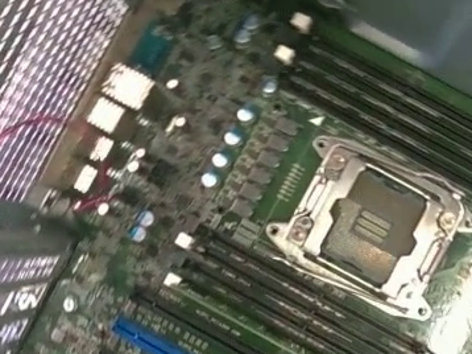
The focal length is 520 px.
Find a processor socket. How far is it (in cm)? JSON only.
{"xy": [375, 223], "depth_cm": 29.5}
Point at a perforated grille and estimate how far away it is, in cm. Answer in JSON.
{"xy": [38, 45], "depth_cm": 21.3}
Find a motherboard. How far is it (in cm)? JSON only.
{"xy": [317, 230], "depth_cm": 29.0}
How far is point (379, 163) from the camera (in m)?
0.295
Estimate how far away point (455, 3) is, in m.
0.226
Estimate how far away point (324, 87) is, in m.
0.297
